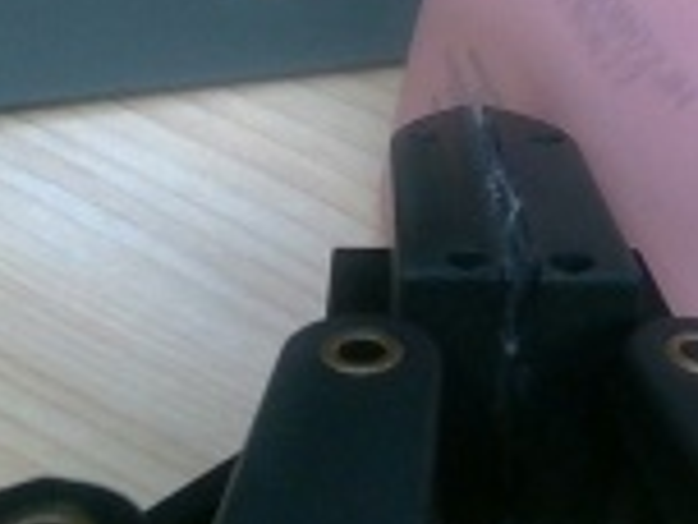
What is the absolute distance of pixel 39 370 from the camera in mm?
156

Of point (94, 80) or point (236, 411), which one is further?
point (94, 80)

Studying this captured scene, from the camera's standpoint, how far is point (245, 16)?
7.55 inches

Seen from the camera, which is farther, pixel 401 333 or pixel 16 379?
pixel 16 379

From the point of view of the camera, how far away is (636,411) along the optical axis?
0.234ft

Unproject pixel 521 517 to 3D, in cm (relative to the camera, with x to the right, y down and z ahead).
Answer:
(1.4, 2.0, 8.3)

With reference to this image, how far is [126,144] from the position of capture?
17.7 cm

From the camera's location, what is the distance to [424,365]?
0.234 ft

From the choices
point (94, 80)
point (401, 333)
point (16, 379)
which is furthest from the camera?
point (94, 80)

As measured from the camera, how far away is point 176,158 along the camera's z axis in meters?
0.177

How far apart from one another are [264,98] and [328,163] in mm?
18

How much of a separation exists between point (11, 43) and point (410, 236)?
0.125 meters

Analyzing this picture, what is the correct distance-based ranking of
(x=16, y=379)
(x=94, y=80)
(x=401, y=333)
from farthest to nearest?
1. (x=94, y=80)
2. (x=16, y=379)
3. (x=401, y=333)

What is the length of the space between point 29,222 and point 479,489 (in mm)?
109

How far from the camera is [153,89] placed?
0.181 metres

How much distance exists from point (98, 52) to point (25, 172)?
2.7 cm

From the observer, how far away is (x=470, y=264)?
8.1 centimetres

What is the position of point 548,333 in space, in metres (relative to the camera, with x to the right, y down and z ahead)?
(0.015, 0.005, 0.078)

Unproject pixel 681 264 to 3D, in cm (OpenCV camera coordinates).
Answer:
(3.2, 0.0, 9.6)

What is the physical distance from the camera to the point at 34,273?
16.3cm

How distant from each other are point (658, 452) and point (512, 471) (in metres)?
0.017

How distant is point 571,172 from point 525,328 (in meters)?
0.020

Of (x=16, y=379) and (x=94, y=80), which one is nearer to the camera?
(x=16, y=379)
